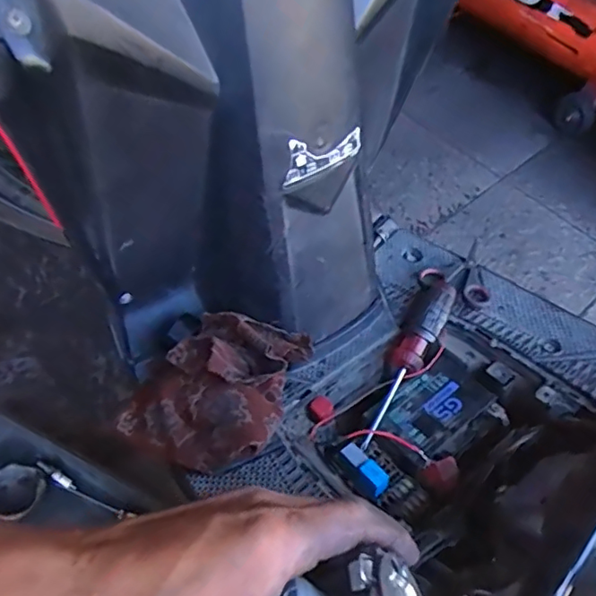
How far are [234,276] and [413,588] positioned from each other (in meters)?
0.309

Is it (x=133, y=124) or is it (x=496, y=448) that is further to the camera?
(x=496, y=448)

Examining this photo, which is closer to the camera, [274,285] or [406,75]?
[274,285]

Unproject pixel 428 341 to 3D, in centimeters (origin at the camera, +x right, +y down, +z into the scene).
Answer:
(12.6, 4.1, 52.2)

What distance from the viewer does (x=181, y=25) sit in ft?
1.114

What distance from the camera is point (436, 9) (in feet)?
1.539

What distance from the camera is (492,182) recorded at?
1101 millimetres

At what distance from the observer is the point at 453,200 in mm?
1065

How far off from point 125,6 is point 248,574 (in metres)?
0.296

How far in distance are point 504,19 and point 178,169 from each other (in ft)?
3.440

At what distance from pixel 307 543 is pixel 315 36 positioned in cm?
31.6

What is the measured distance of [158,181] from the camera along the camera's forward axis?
0.411 m

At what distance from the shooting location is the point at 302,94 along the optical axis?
0.386 m

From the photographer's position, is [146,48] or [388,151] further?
[388,151]

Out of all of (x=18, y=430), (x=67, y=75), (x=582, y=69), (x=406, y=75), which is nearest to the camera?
(x=67, y=75)

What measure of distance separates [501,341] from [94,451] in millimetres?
575

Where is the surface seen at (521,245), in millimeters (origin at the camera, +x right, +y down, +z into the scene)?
(412, -97, 998)

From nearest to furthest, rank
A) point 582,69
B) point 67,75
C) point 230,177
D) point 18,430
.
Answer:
point 67,75
point 230,177
point 18,430
point 582,69

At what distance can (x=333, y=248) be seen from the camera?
477 mm

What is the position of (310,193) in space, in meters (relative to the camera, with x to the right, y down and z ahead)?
(0.010, -0.081, 0.429)

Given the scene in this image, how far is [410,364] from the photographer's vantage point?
0.510 metres

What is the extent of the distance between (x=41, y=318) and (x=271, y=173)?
647mm

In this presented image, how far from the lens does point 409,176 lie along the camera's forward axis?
3.602 feet
